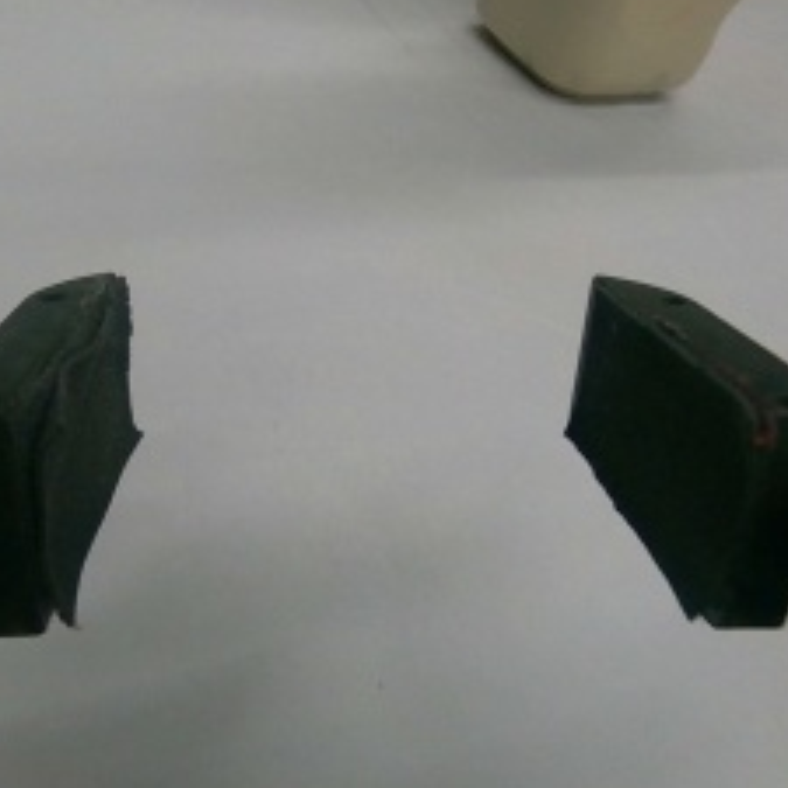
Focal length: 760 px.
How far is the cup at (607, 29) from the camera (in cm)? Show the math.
Real span ≈ 9.1 cm
Endpoints: (485, 29), (719, 29)
Apparent span = 719 - 485 = 234 px
Depth = focal length · real span / apparent span = 760 · 9.1 / 234 = 29.6 cm
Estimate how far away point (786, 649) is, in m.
0.15
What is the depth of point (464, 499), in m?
0.16
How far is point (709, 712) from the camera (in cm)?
14.0
